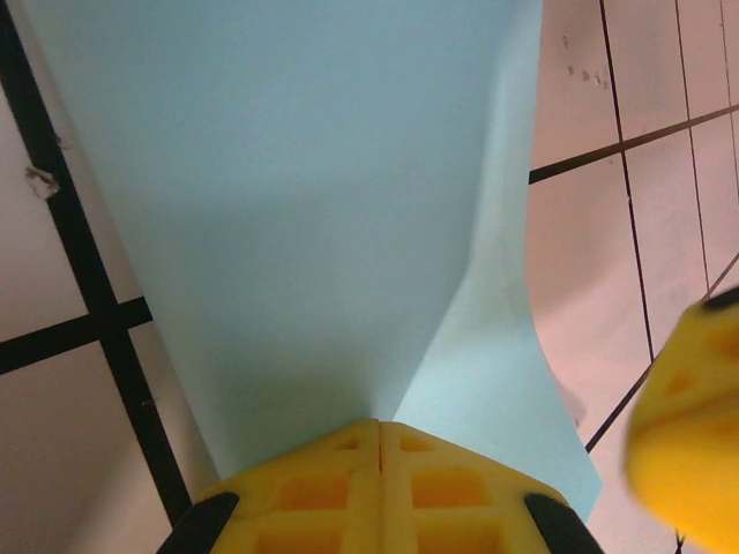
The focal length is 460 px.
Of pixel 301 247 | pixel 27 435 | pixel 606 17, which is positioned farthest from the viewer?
pixel 606 17

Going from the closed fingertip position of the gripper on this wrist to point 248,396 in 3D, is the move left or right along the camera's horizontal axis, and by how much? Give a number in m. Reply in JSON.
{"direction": "left", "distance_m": 0.022}

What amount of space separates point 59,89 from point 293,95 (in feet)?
0.12

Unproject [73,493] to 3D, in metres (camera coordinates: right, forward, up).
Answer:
(-0.041, 0.063, -0.030)

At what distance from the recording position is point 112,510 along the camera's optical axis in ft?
0.22

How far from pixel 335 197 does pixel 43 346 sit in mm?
53

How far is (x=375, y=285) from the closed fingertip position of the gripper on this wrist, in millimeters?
33

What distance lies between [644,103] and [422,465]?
211 mm

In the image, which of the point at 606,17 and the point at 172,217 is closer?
the point at 172,217

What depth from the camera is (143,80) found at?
0.223 feet

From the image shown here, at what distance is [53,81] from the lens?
2.46 inches

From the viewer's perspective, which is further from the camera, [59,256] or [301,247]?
[301,247]

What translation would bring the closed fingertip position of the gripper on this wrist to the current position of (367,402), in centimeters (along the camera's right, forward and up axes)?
(-0.1, 0.1, 0.9)

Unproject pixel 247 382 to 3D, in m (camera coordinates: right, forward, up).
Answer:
(-0.021, 0.078, -0.018)

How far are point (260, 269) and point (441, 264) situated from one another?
4.8cm

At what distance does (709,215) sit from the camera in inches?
10.82

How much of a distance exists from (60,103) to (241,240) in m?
0.03

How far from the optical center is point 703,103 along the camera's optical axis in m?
0.27

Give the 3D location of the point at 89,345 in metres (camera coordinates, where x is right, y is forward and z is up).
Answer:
(-0.040, 0.065, -0.009)

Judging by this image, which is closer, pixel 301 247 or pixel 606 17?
pixel 301 247

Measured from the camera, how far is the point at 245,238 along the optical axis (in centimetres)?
7.7

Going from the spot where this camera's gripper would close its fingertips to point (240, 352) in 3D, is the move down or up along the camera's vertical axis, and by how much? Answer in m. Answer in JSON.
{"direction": "up", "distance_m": 0.022}

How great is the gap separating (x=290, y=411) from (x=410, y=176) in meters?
0.06

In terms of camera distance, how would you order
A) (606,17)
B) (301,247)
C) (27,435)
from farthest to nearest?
(606,17), (301,247), (27,435)

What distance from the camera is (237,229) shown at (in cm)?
7.6

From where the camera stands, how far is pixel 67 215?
0.06m

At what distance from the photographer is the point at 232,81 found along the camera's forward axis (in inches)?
2.97
